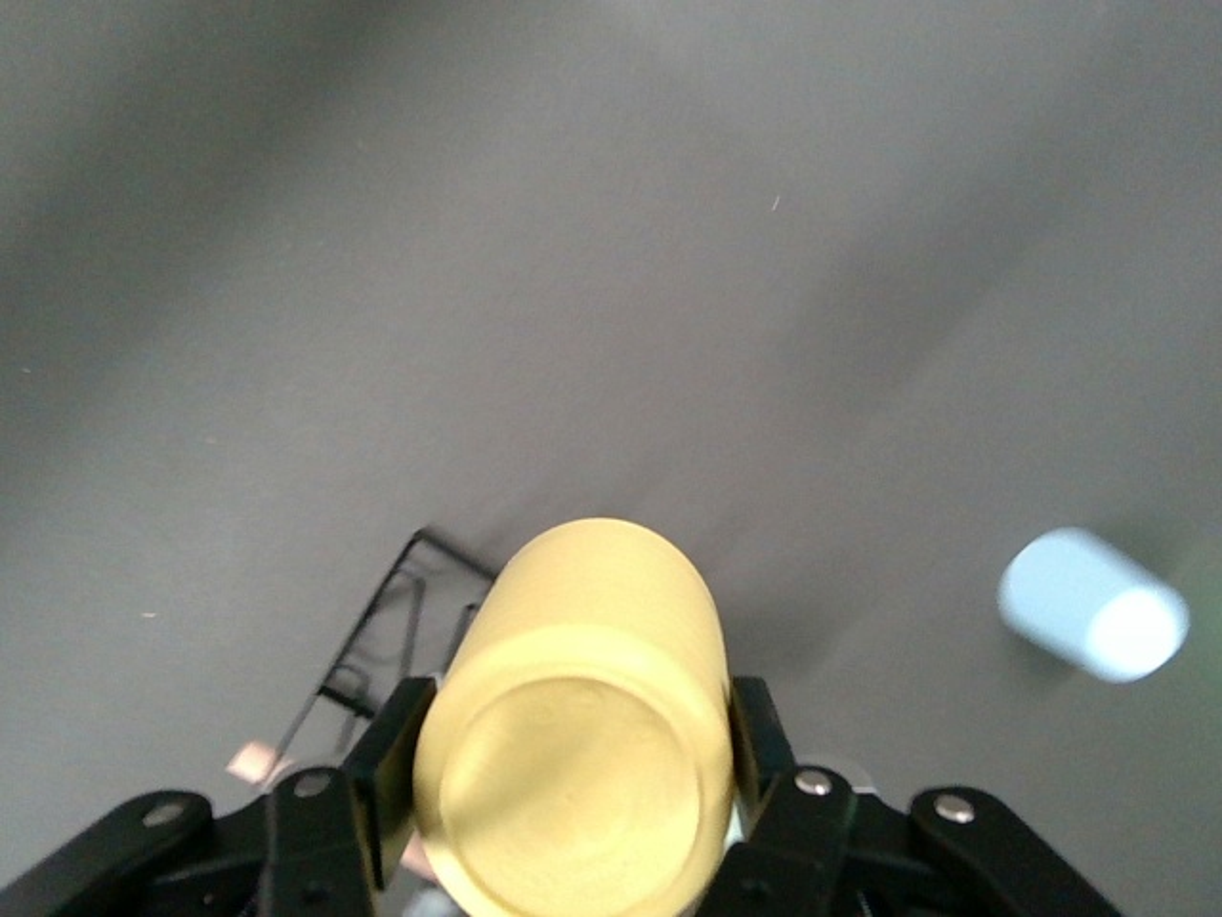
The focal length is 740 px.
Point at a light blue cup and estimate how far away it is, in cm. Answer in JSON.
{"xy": [1091, 606], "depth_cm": 44.5}
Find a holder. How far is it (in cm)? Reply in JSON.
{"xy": [394, 633], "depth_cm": 49.6}
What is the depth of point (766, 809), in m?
0.108
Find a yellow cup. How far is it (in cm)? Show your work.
Pixel: (575, 738)
Edges: (426, 717), (728, 717)
Size in pixels = 728 - 426 = 302 px
Real size ~ 5.4 cm
Depth = focal length * real size / size in pixels = 740 * 5.4 / 302 = 13.2 cm
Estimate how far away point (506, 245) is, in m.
0.448
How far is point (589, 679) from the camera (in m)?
0.127
